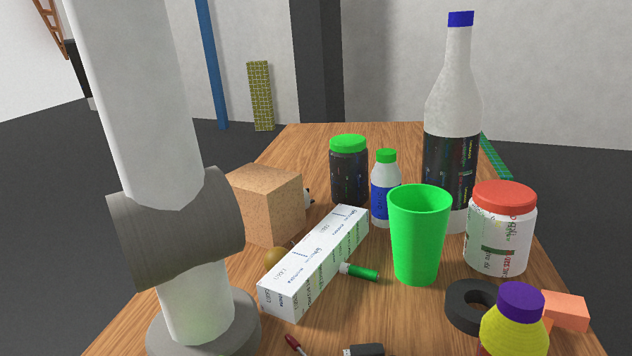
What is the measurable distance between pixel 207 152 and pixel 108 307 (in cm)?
163.2

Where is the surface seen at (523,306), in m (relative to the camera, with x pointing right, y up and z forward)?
(0.146, -0.090, 0.258)

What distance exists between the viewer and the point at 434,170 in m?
0.516

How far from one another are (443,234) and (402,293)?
0.087m

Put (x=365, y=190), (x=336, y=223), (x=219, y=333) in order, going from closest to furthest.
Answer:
(x=219, y=333)
(x=336, y=223)
(x=365, y=190)

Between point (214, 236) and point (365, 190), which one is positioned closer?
point (214, 236)

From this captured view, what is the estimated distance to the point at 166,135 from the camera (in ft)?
0.913

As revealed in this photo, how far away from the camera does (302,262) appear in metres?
0.444

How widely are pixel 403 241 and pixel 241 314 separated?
0.640 feet

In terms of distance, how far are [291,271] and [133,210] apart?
0.202 metres

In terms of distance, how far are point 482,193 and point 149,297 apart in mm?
433

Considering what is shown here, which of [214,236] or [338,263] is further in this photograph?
[338,263]

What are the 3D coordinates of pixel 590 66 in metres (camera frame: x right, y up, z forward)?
(1.640, 0.667, 2.195)

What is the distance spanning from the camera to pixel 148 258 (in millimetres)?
283

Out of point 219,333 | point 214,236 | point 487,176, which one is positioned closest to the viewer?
point 214,236

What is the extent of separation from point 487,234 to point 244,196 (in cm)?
32.1

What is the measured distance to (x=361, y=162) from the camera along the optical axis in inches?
23.69

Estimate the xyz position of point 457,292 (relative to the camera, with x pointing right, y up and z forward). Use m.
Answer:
(0.157, -0.127, 0.409)

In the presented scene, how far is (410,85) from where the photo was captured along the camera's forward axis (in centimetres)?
271.5

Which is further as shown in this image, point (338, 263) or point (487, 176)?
point (487, 176)

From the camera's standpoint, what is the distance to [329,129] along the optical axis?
106.6 centimetres

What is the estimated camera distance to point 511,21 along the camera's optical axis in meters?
2.284

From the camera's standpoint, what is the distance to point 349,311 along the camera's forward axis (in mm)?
420
